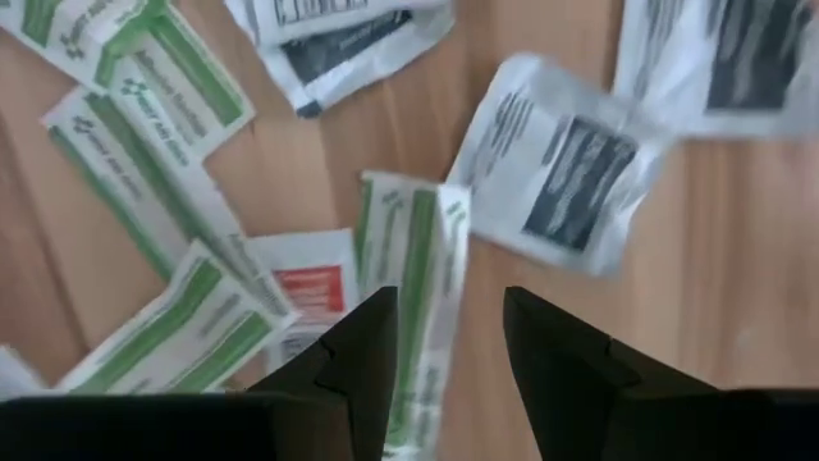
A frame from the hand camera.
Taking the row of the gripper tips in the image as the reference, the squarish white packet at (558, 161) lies above it.
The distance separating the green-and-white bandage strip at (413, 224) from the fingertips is 2.7 cm.
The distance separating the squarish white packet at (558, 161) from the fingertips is 4.8 cm.
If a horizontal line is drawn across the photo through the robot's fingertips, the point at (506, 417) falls below it.
